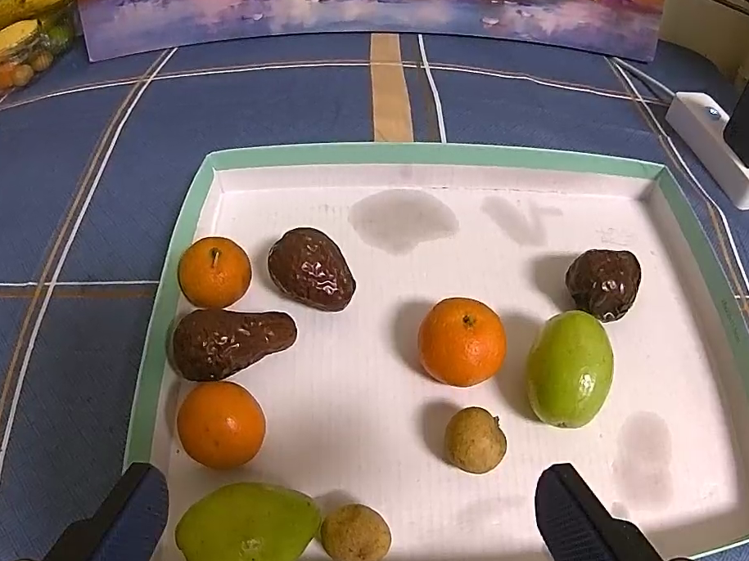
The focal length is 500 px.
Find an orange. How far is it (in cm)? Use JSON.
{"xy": [462, 336], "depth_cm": 20.1}
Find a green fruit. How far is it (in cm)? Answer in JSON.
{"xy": [570, 362], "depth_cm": 18.9}
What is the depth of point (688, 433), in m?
0.203
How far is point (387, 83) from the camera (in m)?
0.349
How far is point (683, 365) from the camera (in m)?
0.223
